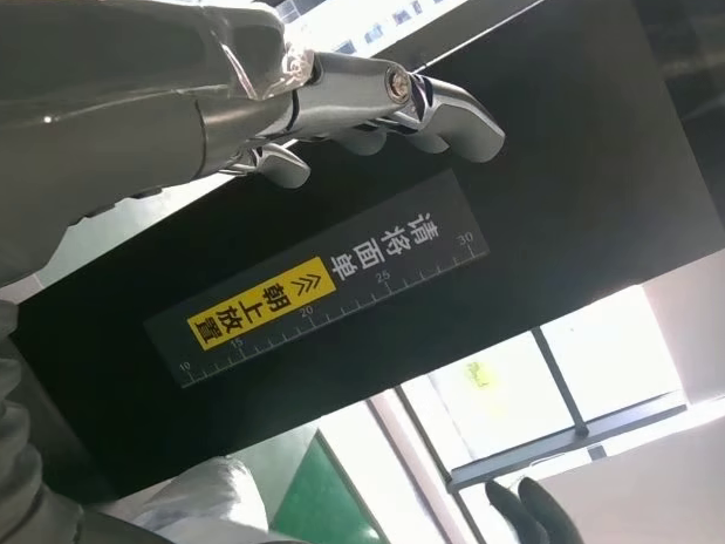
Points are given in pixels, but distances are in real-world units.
What's the length of the vector from the spot at 548,70 to the spot at 477,237? A rough figure will do.
Answer:
3 inches
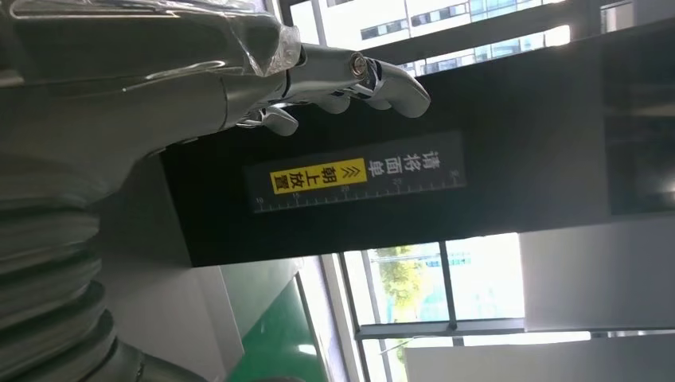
What's the length of the vector from the spot at 418,272 to the spot at 588,279? A rough figure will do.
Answer:
48 inches
